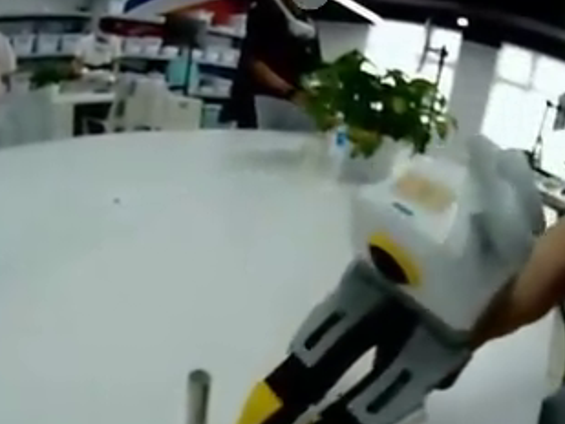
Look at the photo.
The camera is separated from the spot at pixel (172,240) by 0.454 m.
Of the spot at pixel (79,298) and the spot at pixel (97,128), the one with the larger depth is the spot at pixel (97,128).
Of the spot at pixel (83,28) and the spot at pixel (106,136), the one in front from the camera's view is the spot at pixel (106,136).
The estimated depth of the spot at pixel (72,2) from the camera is 3.827 m.
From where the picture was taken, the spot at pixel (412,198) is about 0.150 m away.
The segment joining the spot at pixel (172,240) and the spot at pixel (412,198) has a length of 0.357 m.
